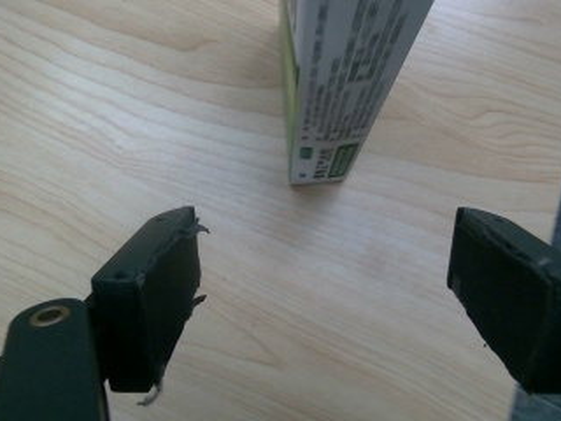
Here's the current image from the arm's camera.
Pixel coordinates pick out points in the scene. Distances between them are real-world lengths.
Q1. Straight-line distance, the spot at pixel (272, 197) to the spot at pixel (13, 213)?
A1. 11.7 cm.

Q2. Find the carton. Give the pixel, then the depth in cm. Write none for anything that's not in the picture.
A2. (347, 79), 10.2 cm

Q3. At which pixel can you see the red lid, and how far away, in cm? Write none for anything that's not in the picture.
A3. none

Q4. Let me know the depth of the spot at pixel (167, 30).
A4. 20.3 cm.

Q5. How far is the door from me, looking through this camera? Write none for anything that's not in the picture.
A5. none

